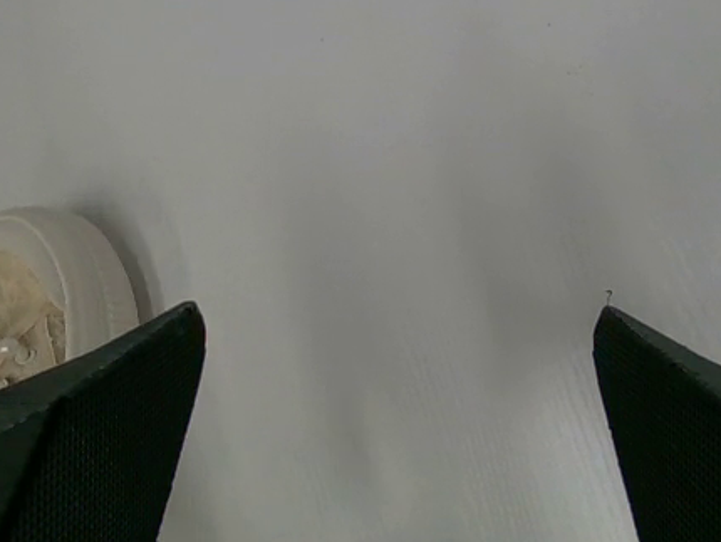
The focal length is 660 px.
I need to know which is nearer the camera, the surface at 483,217 or the surface at 245,331. -> the surface at 483,217
Let me know the depth of the surface at 118,400. -> 11.5 cm
how far away is the surface at 232,101 from the camera in this shot -> 36.7 cm
